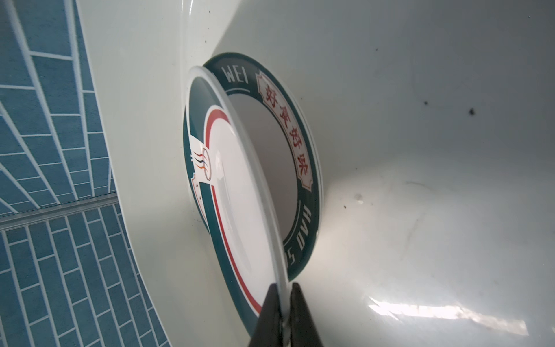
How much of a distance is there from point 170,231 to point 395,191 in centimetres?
24.6

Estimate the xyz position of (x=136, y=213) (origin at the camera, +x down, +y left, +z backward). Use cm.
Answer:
(3.8, 16.6, -22.5)

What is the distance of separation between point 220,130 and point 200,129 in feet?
0.124

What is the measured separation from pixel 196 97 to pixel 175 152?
0.108 m

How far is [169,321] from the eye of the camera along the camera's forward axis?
18.9 centimetres

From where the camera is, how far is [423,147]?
3.63 inches

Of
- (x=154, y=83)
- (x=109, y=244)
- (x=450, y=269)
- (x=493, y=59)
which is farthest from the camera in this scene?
(x=109, y=244)

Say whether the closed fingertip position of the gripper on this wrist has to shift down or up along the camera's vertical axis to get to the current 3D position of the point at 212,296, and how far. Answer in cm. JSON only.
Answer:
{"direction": "down", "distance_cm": 6.6}

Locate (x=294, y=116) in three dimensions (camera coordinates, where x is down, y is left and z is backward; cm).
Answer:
(-3.1, -0.8, -10.5)

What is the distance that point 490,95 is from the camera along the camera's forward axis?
0.074m

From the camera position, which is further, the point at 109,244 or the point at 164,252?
the point at 109,244

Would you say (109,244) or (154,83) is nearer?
(154,83)

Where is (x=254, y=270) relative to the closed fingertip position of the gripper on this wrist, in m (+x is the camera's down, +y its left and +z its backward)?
(0.015, 0.020, -0.054)

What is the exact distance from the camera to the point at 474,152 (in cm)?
8.1

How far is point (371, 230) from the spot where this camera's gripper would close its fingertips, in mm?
63

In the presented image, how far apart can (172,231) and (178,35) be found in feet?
0.651

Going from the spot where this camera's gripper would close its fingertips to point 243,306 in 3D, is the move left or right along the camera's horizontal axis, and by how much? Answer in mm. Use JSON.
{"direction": "left", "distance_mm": 32}

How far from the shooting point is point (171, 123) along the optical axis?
0.715ft

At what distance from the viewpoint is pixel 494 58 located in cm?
7.2

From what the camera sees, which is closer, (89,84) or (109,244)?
(89,84)

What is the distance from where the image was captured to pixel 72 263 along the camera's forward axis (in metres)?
0.623

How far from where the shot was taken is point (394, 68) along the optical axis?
0.303ft

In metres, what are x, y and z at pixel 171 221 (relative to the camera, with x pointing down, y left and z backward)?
(0.050, 0.135, -0.243)

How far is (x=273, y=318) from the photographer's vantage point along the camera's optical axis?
0.070 metres

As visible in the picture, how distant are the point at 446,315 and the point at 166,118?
0.885 feet

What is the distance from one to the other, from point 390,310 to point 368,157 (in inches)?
3.50

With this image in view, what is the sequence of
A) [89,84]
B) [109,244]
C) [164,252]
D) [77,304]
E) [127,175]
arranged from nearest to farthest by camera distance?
1. [127,175]
2. [164,252]
3. [89,84]
4. [77,304]
5. [109,244]
